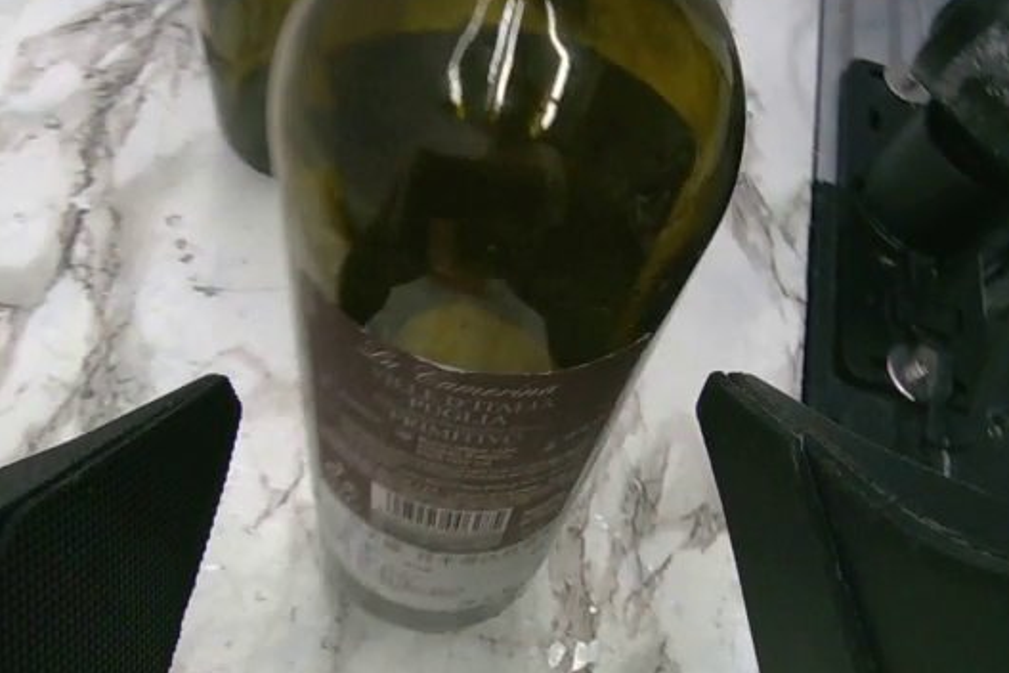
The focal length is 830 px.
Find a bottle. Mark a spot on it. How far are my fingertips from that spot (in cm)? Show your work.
Where the fingertips would meet: pixel (469, 394), depth: about 14.9 cm
Bottle: pixel (511, 92), depth: about 10.2 cm
Ahead = object depth - fingertip depth = 10.2 - 14.9 = -4.7 cm
Right of the fingertips: about 0.7 cm
Down from the fingertips: about -4.3 cm
Straight-line distance = sqrt(ahead^2 + right^2 + down^2) = sqrt((-4.7)^2 + 0.7^2 + (-4.3)^2) = 6.4 cm
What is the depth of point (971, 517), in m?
0.084
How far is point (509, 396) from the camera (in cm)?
13.3
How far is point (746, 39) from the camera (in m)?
0.458
